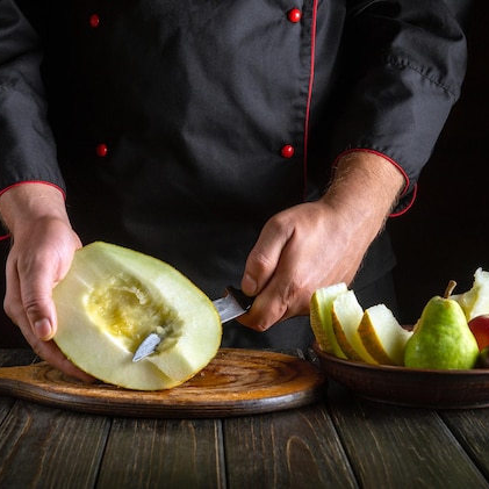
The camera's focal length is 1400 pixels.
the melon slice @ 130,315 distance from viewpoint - 5.0 feet
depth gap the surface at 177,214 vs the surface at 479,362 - 1.2 feet
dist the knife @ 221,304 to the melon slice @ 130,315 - 0.4 feet
